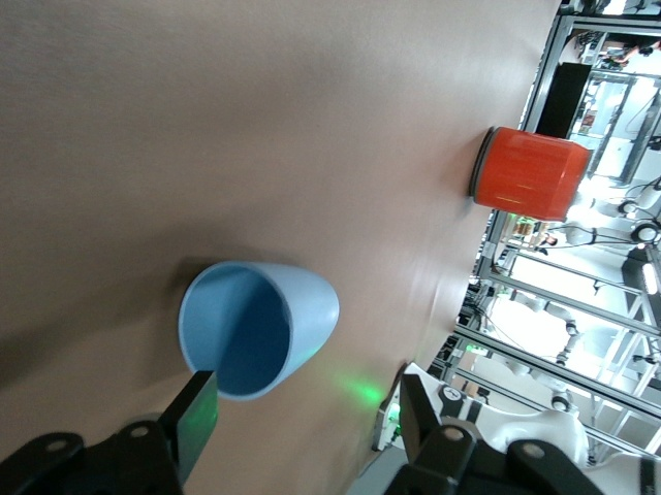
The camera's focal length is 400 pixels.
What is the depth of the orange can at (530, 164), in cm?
84.0
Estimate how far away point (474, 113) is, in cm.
70.8
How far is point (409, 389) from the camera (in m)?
0.14
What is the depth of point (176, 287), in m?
0.23
